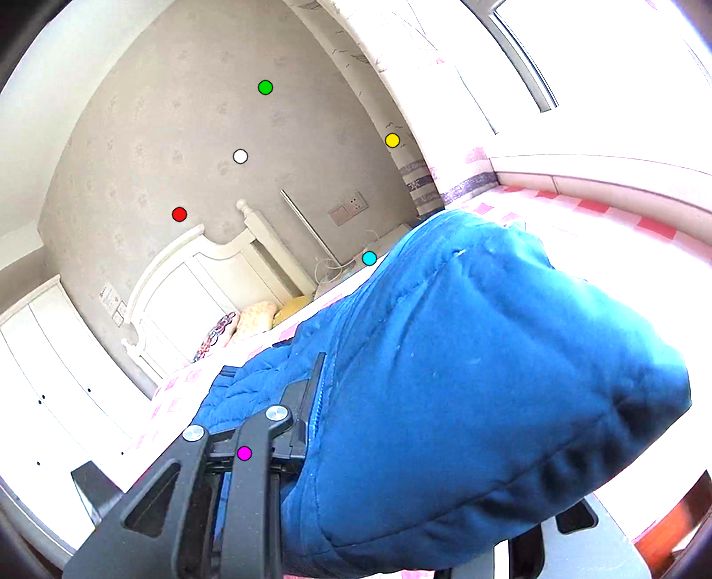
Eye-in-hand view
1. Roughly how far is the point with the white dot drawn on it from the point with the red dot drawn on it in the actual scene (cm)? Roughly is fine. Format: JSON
{"estimate_cm": 47}
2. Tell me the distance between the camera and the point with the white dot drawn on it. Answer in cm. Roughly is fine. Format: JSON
{"estimate_cm": 111}
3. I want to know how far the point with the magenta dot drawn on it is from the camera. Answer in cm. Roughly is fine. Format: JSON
{"estimate_cm": 6}
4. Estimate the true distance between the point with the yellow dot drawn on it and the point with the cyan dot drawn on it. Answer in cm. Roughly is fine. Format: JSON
{"estimate_cm": 49}
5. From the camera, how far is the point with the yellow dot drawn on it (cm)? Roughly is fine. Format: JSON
{"estimate_cm": 83}
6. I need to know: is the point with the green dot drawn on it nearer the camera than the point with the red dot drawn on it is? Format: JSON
{"estimate": true}
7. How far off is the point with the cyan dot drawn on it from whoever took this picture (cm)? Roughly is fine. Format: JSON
{"estimate_cm": 113}
